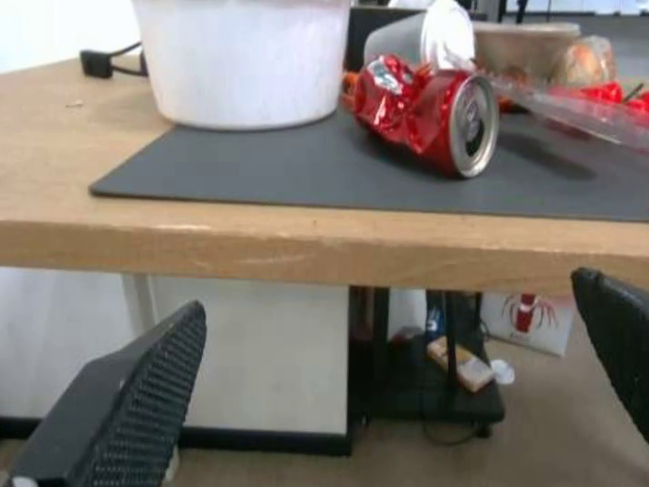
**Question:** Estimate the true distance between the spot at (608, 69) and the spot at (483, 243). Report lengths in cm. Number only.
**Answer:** 41.1

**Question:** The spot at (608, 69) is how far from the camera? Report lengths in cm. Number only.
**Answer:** 51.5

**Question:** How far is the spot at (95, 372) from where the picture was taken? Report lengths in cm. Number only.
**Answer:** 8.7

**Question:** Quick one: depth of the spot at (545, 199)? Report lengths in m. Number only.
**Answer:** 0.281

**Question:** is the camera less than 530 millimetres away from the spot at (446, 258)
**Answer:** yes

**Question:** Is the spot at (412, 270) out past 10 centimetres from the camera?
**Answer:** yes

